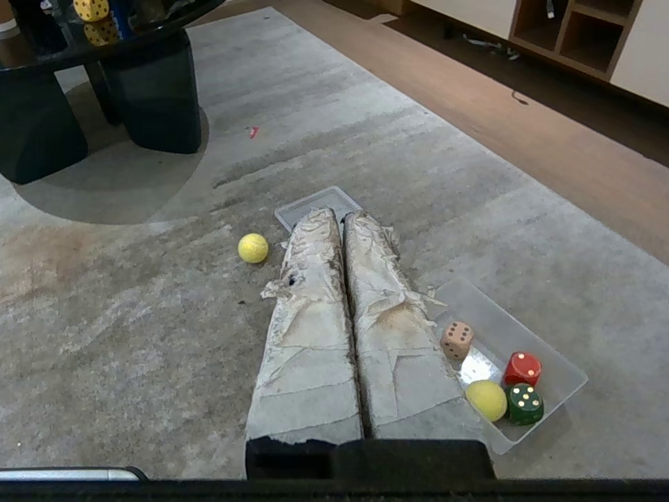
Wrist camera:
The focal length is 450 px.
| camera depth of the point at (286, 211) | 1.10 m |
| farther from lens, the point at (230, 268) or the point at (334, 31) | the point at (334, 31) |
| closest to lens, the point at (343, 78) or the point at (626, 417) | the point at (626, 417) |
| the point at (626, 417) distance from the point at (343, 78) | 1.30 m |
